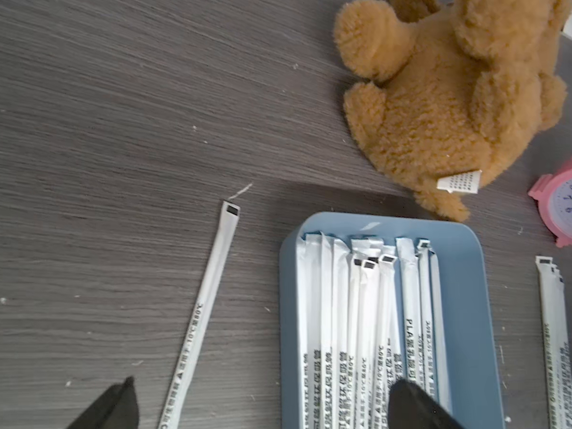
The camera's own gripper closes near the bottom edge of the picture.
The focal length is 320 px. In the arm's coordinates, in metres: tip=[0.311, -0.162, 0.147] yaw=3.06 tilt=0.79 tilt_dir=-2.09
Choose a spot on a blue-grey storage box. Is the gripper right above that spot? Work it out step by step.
Blue-grey storage box: pixel (470, 357)
Where the gripper would land: (179, 349)
Error right in the picture: about 0.246 m
Error up in the picture: about -0.016 m
Picture right, in the arm's axes = (cos(yaw), sin(yaw)) = (cos(3.06), sin(3.06)) = (-0.997, 0.082)
Picture up, in the arm's axes = (-sin(yaw), cos(yaw)) = (-0.082, -0.997)
Move = error right * picture right + error up * picture up = 0.246 * (-0.997, 0.082) + (-0.016) * (-0.082, -0.997) = (-0.244, 0.036) m
Target = tip + move = (0.311, -0.162) + (-0.244, 0.036) = (0.067, -0.126) m
Distance to move = sqrt((-0.244)^2 + 0.036^2) = 0.247 m
Lined up (within 0.02 m)? 0.247 >= 0.02, so no
